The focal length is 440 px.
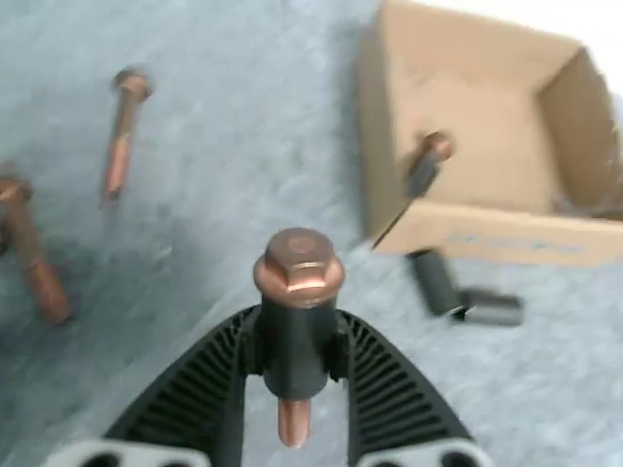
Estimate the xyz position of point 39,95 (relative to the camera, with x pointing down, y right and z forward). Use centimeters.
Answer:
(-7.7, -15.7, 24.4)

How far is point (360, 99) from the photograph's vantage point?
30.2 centimetres

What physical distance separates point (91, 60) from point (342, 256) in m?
0.19

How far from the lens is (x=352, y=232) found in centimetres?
25.6

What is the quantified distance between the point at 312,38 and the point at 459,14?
0.10 m

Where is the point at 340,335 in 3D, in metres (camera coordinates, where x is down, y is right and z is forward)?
(0.026, 0.004, 0.112)

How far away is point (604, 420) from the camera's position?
0.792 feet

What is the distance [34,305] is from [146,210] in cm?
6.6

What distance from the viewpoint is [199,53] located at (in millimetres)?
292

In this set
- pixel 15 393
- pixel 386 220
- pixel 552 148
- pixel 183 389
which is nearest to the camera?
pixel 183 389

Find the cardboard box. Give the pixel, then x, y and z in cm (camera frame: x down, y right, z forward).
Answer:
[467, 234], at (0.0, 7.8, 23.7)

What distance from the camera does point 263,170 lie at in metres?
0.26

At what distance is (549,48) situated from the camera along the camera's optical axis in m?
0.32

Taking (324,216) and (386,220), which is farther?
(324,216)

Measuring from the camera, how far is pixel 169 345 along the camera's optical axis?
201 millimetres

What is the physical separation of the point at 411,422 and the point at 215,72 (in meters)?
0.26

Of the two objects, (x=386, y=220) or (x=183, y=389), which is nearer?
(x=183, y=389)

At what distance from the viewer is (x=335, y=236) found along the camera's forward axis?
252 millimetres
